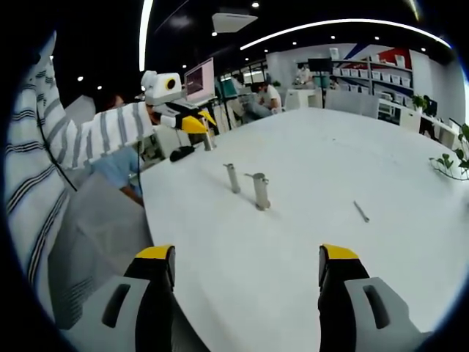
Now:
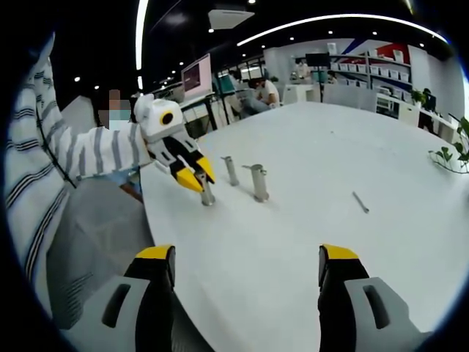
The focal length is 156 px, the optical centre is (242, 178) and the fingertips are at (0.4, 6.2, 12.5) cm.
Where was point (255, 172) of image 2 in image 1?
[257, 181]
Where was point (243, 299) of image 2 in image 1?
[243, 303]
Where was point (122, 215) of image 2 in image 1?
[122, 218]
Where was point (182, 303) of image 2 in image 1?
[181, 308]
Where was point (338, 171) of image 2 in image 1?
[339, 179]
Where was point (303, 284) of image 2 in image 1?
[302, 287]
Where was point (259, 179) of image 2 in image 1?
[260, 188]
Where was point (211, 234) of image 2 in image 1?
[212, 239]
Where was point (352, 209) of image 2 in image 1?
[352, 217]
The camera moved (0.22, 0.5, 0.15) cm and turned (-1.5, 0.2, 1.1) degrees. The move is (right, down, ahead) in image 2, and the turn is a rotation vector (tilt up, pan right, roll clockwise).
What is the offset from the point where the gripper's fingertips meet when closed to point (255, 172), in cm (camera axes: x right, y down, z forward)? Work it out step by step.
In image 1: (257, 181)
Lens distortion: small
Without the rotation = (257, 181) rotated by (1.5, -0.2, -1.1) degrees = (256, 177)
Disparity in y = 177 - 172 = 5 px, too small to triangulate
Depth by eye ≈ 23.8 cm
Right of the camera = (x - centre x) * depth / focal length = (255 - 242) * 23.8 / 156 = 2.0 cm
Down from the camera = (y - centre y) * depth / focal length = (172 - 178) * 23.8 / 156 = -0.9 cm
Offset = (right, down, depth) - fingertips = (2.0, -0.9, 23.8) - (0.4, 6.2, 12.5) = (1.6, -7.1, 11.3) cm
Is that point where the fingertips would close? no
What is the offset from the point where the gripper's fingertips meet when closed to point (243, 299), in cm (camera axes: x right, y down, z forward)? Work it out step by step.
In image 1: (243, 303)
Lens distortion: too large to triangulate
Depth by eye ≈ 13.8 cm
Right of the camera ≈ 0.1 cm
Down from the camera ≈ 13.7 cm
Offset = (right, down, depth) - fingertips = (0.1, 13.7, 13.8) - (0.4, 6.2, 12.5) = (-0.3, 7.5, 1.3) cm
Is that point where the fingertips would close? no
